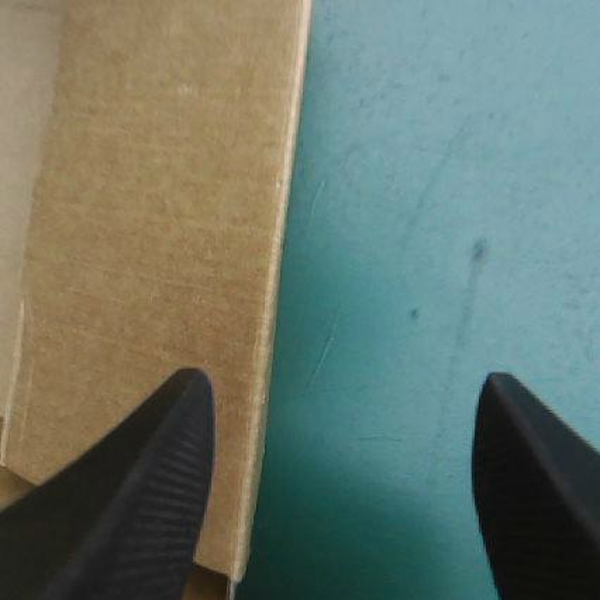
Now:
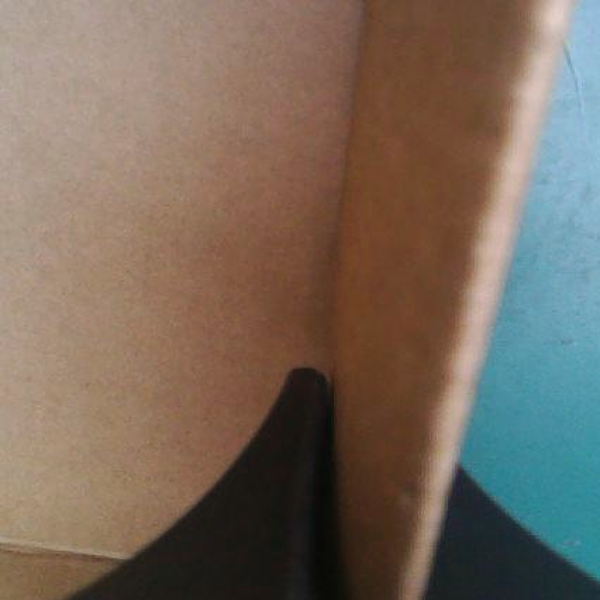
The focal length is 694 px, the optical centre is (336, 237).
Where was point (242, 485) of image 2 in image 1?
on the gripper
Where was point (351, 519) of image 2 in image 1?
on the gripper
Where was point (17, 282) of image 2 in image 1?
out of view
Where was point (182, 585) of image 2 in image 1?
on the gripper
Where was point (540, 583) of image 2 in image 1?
on the gripper
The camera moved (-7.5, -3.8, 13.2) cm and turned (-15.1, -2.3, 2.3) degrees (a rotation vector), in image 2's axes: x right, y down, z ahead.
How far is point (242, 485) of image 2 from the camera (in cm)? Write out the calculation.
Match in image 1: it moves with the camera, so can't triangulate
Estimated depth ≈ 8.2 cm
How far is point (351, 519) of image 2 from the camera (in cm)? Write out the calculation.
Match in image 1: it moves with the camera, so can't triangulate
Estimated depth ≈ 9.1 cm
